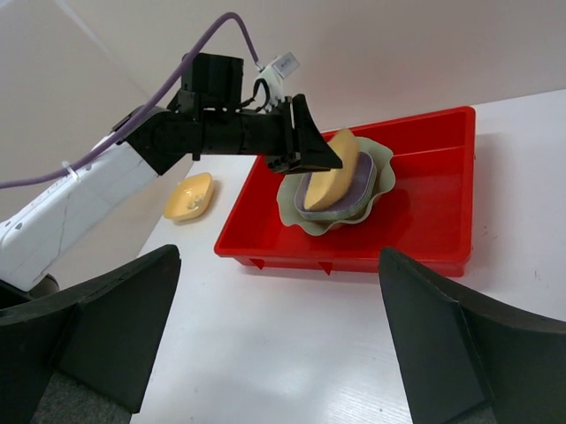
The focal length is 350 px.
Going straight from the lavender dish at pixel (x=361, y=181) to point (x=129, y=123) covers 14.5 inches.
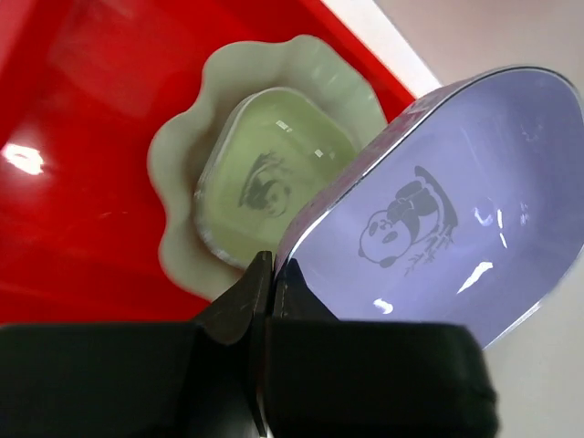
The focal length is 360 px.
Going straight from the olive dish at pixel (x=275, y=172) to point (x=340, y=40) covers 4.6 inches.
